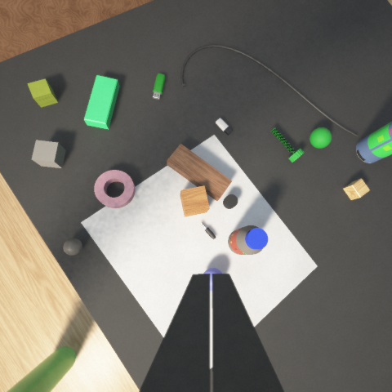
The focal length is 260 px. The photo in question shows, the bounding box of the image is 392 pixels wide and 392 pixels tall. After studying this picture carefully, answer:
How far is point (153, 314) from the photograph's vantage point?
1.376ft

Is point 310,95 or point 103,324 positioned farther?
point 310,95

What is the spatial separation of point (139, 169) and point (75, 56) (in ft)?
0.806

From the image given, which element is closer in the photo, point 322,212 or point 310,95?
point 322,212

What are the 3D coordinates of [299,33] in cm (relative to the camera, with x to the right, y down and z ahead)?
(23.2, -36.0, 57.1)

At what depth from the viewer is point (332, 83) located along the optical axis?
21.72 inches

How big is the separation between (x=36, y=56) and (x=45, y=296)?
0.925 m

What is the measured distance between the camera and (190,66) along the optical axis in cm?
52.3

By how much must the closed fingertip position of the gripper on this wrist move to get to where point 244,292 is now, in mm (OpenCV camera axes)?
(76, 128, 330)

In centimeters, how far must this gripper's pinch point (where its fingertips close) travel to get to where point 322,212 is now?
44.2

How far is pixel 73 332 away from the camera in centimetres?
106.5

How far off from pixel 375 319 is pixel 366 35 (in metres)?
0.621

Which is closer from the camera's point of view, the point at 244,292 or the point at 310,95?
the point at 244,292

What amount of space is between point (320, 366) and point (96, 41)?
2.307ft

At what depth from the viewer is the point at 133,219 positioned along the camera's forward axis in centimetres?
44.8

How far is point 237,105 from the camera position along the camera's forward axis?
515 mm

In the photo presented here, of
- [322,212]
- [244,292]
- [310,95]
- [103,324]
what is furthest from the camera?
[310,95]

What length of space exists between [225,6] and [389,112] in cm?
42.7

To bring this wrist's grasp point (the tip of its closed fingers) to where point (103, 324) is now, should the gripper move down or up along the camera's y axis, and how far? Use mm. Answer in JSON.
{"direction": "down", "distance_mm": 159}

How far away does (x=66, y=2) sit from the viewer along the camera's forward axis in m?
0.579

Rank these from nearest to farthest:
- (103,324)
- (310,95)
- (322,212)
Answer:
(103,324)
(322,212)
(310,95)

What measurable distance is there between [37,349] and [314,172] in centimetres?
117.0

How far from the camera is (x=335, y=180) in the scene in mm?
502

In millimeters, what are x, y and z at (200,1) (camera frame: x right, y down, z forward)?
(11, -412, 560)

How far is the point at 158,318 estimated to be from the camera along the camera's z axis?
41.9cm

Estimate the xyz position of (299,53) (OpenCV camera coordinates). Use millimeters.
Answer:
(226, -310, 559)
